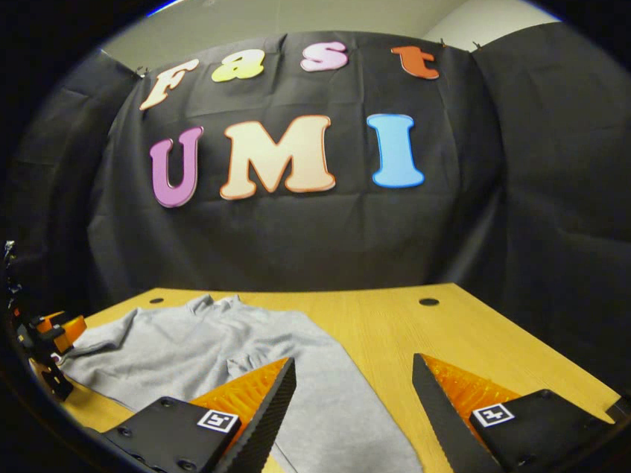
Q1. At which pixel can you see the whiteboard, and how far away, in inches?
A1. Not found.

